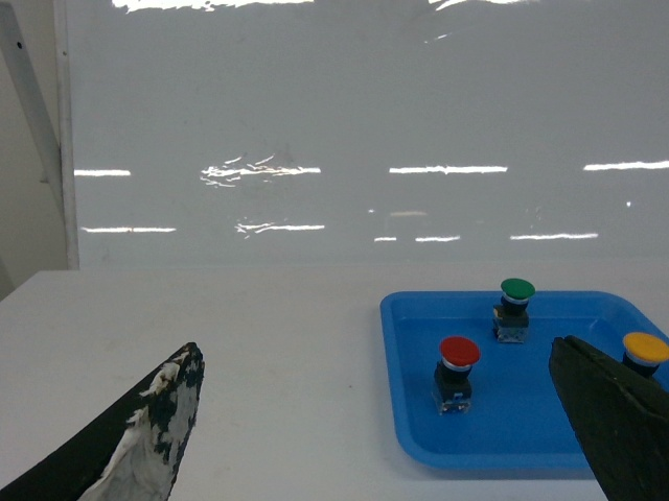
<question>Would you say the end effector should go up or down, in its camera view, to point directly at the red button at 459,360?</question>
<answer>down</answer>
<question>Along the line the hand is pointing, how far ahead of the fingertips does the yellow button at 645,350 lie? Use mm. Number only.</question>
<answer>222</answer>
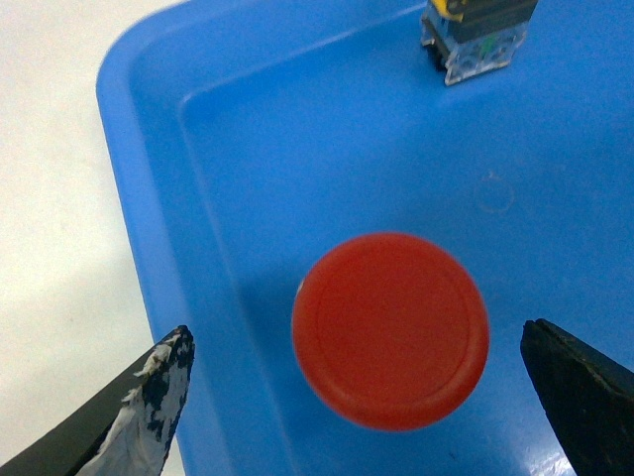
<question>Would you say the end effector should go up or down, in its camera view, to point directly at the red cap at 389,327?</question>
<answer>up</answer>
